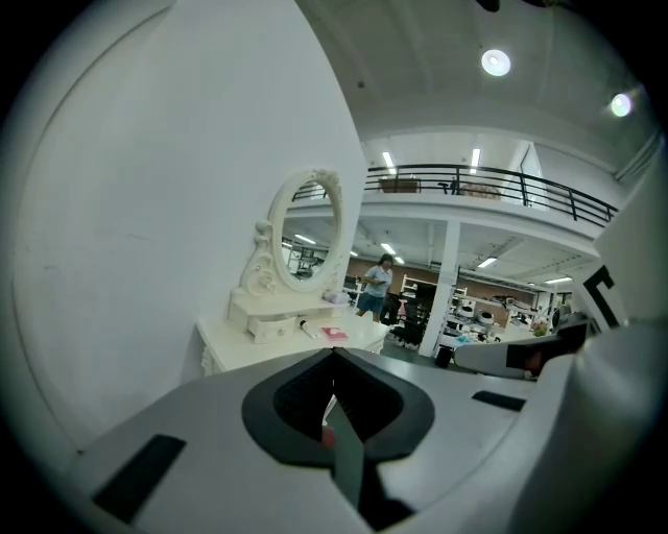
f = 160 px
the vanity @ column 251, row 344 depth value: 0.4 meters
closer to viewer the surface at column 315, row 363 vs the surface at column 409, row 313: the surface at column 315, row 363
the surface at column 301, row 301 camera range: 0.8 meters
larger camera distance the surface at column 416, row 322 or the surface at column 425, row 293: the surface at column 425, row 293
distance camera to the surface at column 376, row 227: 4.1 meters
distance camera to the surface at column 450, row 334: 2.6 meters
